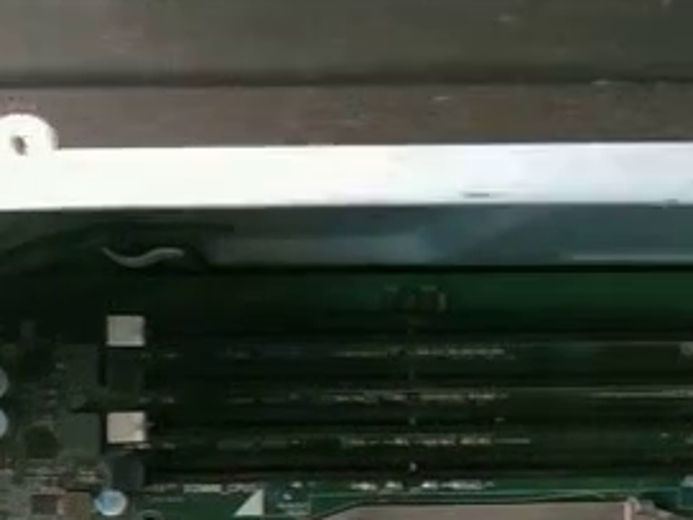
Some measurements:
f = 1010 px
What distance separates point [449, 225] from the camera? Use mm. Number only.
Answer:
201
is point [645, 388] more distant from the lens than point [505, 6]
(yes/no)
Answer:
yes
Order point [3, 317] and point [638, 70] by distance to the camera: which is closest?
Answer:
point [638, 70]
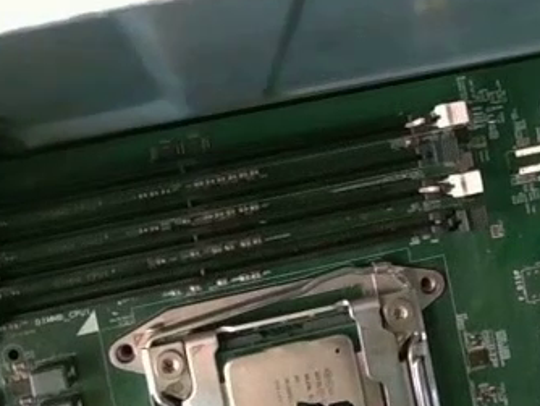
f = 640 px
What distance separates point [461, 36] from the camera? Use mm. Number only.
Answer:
153
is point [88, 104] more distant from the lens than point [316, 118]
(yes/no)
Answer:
no
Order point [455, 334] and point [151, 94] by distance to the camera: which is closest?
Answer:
point [151, 94]
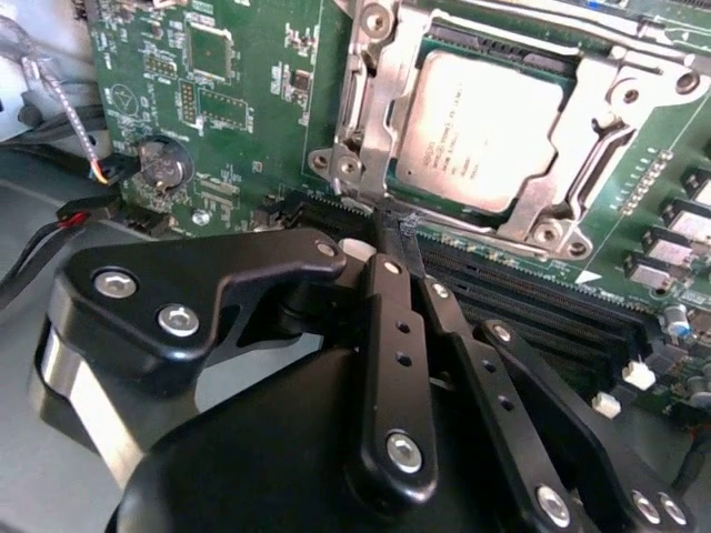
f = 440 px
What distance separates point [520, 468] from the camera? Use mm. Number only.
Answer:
68
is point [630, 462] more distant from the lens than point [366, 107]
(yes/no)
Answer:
no
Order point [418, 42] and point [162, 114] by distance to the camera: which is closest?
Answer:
point [418, 42]
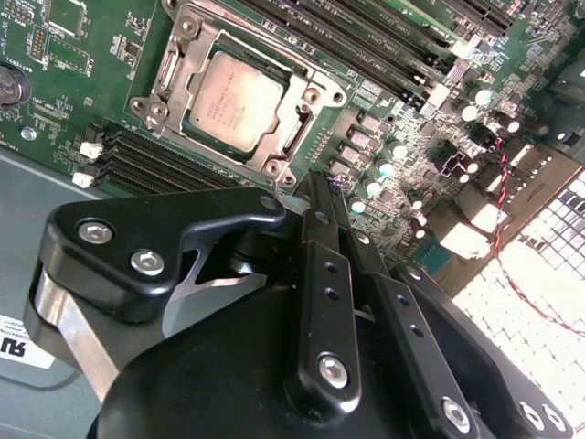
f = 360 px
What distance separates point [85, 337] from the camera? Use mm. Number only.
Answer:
68
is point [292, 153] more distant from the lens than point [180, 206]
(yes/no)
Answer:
yes
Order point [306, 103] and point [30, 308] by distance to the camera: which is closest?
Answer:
point [30, 308]
